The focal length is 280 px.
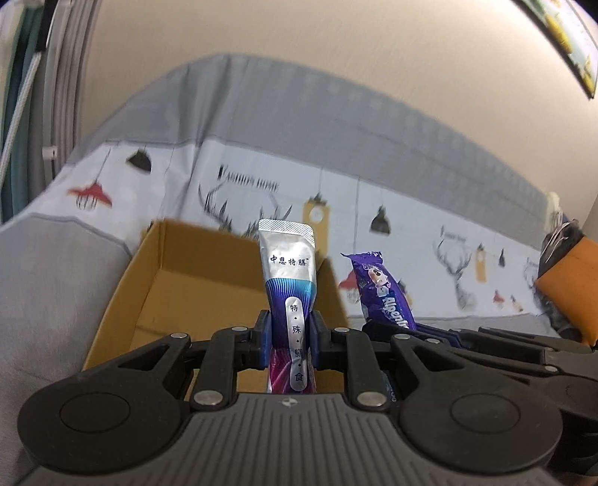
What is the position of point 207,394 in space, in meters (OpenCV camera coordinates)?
(-0.022, 0.036, 0.061)

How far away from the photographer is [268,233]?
0.18m

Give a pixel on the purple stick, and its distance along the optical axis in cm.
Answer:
[385,292], 16.6 cm

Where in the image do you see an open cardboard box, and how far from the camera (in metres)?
[150, 284], 0.388 metres

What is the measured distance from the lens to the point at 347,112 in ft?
2.02

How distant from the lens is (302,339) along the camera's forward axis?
0.14 meters

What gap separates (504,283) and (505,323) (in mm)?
181

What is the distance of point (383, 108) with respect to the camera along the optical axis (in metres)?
0.64

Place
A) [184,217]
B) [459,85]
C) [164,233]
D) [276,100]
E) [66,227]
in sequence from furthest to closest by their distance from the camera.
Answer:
[459,85] > [276,100] > [184,217] > [164,233] > [66,227]

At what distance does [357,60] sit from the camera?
665mm

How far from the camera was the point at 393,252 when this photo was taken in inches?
25.04

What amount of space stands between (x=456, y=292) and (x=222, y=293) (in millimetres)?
624

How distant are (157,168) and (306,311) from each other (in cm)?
46.6

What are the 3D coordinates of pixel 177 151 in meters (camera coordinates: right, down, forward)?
(-0.241, -0.205, 0.518)

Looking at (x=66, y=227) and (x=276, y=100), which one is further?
(x=276, y=100)

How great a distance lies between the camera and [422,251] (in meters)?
0.67

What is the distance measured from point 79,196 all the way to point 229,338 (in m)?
0.37

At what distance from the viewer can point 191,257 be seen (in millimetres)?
432

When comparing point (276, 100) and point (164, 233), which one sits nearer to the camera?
point (164, 233)
